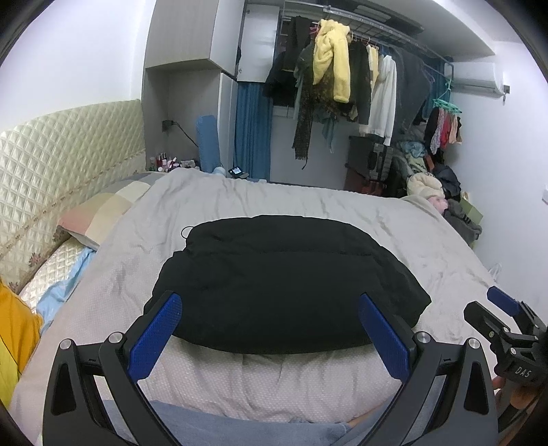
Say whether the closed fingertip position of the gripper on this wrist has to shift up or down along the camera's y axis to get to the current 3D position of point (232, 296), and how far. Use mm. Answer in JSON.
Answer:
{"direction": "down", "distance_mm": 68}

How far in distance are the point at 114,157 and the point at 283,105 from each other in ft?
5.985

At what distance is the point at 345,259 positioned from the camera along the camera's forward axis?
0.388m

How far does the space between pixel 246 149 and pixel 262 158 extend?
22.3 centimetres

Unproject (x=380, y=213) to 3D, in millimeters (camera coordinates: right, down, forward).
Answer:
(536, -84, 912)

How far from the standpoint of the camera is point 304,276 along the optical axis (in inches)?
13.62

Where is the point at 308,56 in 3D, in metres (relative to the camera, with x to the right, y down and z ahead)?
(0.283, -1.240, 1.099)

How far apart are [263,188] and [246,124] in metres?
1.412

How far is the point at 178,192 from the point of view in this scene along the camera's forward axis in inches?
34.71

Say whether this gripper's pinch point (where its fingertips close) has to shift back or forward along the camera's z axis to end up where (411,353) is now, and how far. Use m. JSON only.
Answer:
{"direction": "back", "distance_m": 0.074}

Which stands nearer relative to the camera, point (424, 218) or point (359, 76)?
point (424, 218)

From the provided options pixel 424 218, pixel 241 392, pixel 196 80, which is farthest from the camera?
pixel 196 80

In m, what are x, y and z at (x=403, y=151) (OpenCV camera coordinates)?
(1.477, -0.869, 1.843)

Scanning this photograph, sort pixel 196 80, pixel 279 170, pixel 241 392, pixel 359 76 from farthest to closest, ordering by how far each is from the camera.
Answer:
pixel 279 170, pixel 196 80, pixel 359 76, pixel 241 392

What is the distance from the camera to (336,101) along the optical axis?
4.001 ft

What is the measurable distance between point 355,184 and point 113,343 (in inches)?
97.38

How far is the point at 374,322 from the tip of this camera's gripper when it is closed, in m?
0.068

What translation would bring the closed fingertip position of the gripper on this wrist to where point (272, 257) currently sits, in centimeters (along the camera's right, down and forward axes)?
(0.6, 1.2, 24.2)

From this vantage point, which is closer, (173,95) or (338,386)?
(338,386)

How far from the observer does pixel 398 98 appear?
1.194 metres

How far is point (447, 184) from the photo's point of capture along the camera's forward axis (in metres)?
1.478

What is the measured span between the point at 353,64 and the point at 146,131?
1.511 meters

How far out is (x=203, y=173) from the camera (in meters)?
1.209

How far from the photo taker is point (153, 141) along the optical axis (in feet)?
4.164

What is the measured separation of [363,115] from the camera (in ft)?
3.936

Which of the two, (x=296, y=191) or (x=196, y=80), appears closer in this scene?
(x=296, y=191)

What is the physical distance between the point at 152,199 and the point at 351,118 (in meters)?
1.521
